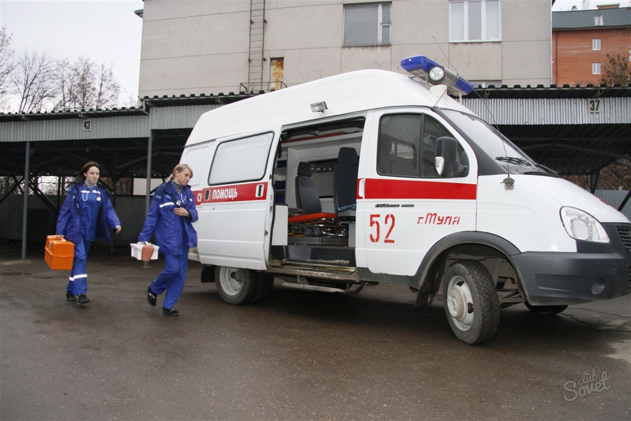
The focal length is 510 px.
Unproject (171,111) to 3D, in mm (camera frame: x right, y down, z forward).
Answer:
(-3548, -2432, 12531)

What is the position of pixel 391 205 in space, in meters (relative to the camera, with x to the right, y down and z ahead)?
(0.75, -0.05, 5.01)

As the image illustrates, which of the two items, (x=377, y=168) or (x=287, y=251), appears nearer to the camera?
(x=377, y=168)

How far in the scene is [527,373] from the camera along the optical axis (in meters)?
3.89

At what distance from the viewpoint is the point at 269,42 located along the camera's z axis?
1820 cm

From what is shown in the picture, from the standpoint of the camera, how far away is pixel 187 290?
8.52m

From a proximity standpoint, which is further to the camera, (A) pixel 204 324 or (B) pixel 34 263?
(B) pixel 34 263

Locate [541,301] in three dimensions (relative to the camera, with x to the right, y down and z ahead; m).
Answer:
(1.85, 0.75, 4.16)

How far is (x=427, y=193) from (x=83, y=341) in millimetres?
3513

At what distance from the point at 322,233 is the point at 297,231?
45 cm

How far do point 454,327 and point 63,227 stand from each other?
497cm

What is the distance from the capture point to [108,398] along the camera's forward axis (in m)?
3.40

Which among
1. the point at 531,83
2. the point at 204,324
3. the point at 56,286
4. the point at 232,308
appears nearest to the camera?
the point at 204,324

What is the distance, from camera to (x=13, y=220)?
2267 centimetres

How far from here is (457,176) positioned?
457cm

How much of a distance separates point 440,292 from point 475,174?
7.88 ft

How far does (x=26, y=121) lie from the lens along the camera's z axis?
14.6 m

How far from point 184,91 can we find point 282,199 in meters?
13.2

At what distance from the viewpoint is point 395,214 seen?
16.3ft

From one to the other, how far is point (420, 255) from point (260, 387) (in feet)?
6.50

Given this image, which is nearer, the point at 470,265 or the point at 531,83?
the point at 470,265

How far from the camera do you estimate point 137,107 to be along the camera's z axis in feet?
43.6

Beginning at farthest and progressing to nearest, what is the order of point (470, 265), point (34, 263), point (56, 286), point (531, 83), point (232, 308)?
point (531, 83), point (34, 263), point (56, 286), point (232, 308), point (470, 265)
